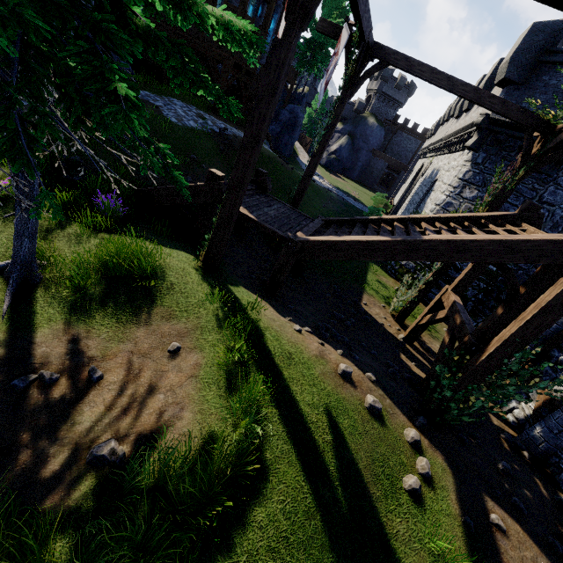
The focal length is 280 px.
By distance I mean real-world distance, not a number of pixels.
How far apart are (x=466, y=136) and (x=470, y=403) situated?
15003 mm

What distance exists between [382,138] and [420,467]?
5581cm

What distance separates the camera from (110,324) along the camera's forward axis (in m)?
5.04

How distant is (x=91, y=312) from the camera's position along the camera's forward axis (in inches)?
199

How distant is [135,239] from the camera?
598 cm

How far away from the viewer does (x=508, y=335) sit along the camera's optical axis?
201 inches

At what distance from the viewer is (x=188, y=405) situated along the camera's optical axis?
13.8 ft

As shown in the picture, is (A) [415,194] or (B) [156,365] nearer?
(B) [156,365]

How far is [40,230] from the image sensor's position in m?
6.12

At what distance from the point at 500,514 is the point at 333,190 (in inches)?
1241

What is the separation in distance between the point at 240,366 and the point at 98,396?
6.95 feet

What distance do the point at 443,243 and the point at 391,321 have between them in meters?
6.13

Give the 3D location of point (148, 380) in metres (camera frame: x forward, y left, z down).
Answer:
(4.43, 2.10, 1.56)

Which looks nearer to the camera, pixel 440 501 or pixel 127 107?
pixel 127 107

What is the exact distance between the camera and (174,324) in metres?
5.21

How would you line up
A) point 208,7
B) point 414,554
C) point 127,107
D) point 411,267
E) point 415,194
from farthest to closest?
1. point 415,194
2. point 411,267
3. point 414,554
4. point 208,7
5. point 127,107

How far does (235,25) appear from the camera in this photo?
10.0ft

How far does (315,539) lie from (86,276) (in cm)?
564

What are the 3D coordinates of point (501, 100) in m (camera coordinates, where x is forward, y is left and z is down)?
(8.25, -6.46, -5.30)

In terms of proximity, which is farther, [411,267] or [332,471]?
[411,267]

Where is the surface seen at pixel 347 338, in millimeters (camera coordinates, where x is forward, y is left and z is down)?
(7871, -1832, 1587)

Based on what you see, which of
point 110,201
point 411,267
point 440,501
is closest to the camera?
point 440,501

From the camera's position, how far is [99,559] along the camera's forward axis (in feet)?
8.47
